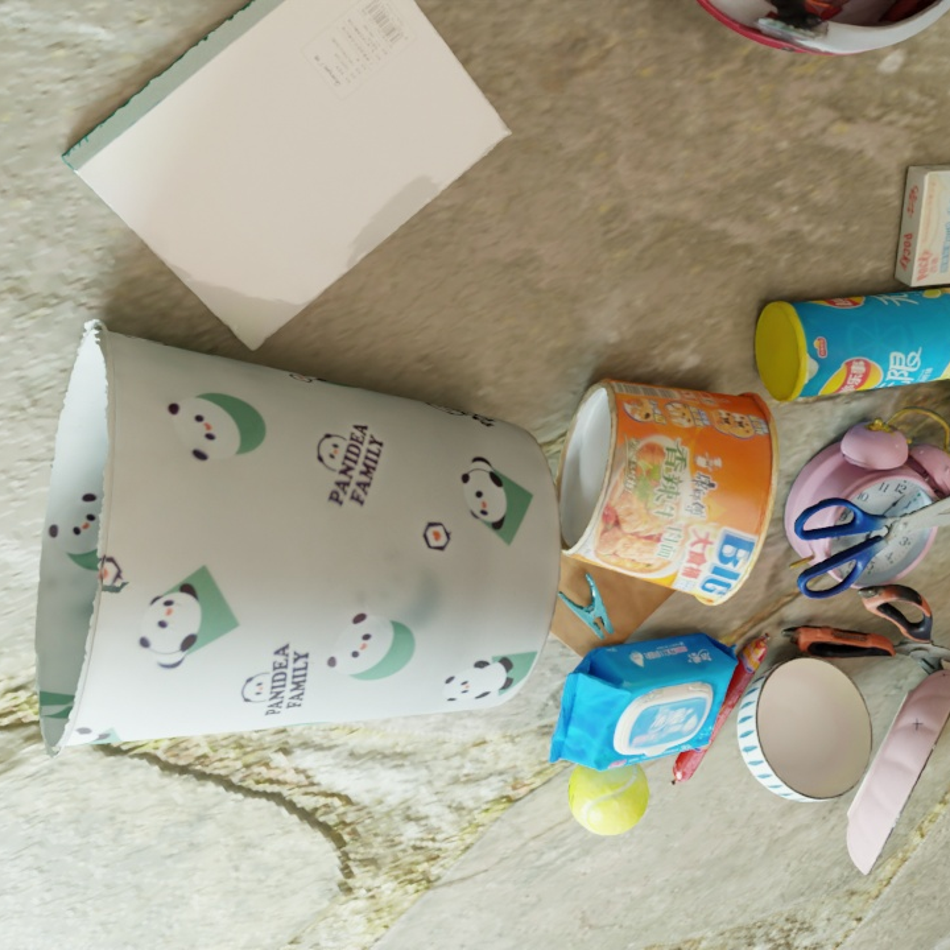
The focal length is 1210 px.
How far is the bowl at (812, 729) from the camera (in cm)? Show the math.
Endpoints: (804, 656), (804, 802)
Actual size: about 12.1 cm
Size in pixels = 802 - 656 = 146 px
Depth = focal length * actual size / size in pixels = 1210 * 12.1 / 146 = 100.3 cm
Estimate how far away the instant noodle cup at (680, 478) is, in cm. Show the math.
Endpoints: (703, 391), (703, 604)
Actual size: about 14.5 cm
Size in pixels = 604 - 391 = 213 px
Depth = focal length * actual size / size in pixels = 1210 * 14.5 / 213 = 82.4 cm
